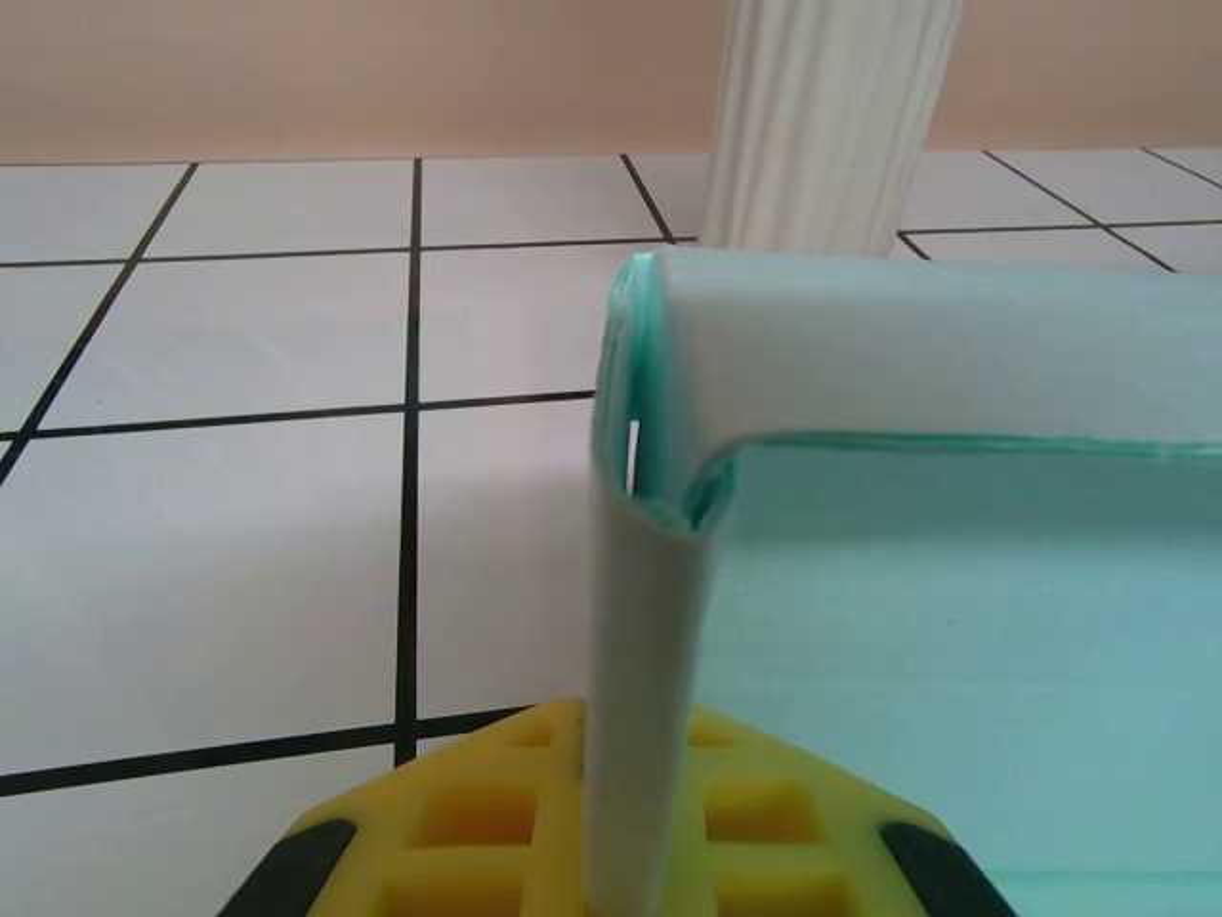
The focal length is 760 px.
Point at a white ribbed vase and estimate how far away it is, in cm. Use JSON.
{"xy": [829, 81], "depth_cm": 18.0}
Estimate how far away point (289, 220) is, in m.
0.30
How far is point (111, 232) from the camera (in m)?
0.29
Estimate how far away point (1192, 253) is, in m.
0.32
